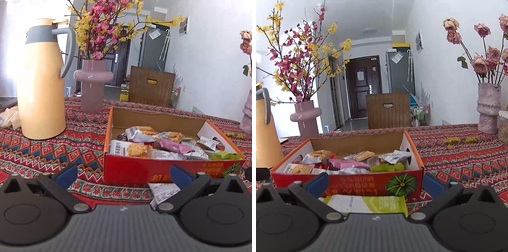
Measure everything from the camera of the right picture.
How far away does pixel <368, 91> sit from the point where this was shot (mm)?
About 4797 mm
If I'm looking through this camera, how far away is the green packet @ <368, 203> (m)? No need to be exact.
About 0.22 m
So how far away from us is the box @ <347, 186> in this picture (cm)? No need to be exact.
About 24 cm
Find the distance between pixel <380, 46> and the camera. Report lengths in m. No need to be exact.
About 4.14 m
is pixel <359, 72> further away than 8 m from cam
Nope
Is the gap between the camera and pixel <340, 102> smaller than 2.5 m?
Nope
